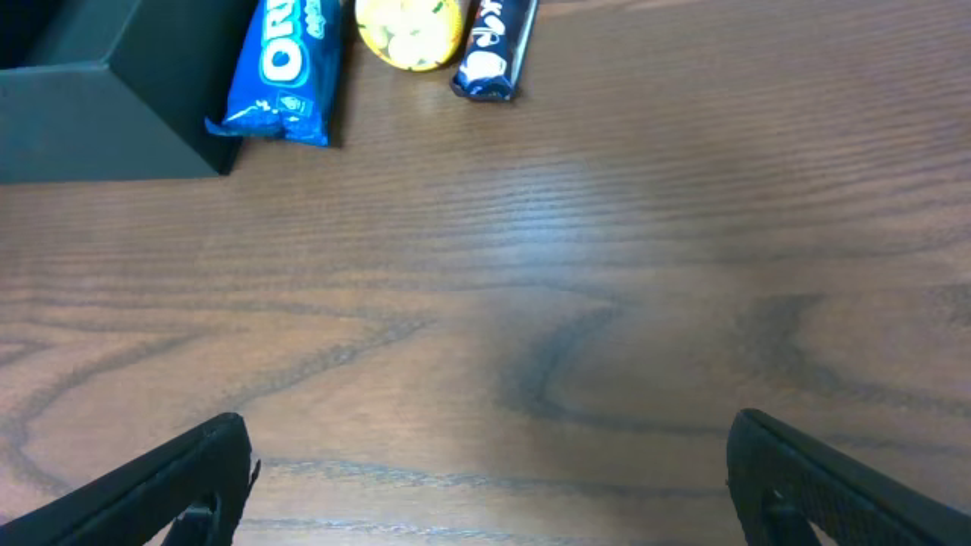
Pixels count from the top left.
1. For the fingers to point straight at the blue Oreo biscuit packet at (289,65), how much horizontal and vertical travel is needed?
About 10.0cm left and 6.3cm up.
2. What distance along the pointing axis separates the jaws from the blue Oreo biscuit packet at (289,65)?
20.1cm more.
